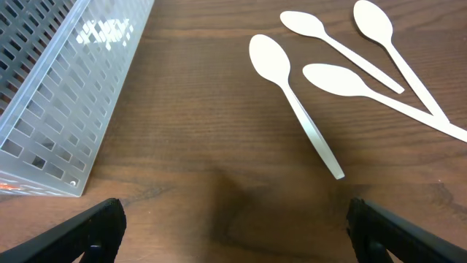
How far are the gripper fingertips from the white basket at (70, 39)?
17.9 centimetres.
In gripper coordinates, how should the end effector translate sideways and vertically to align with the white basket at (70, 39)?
12.2 centimetres to the left, 6.0 centimetres up.
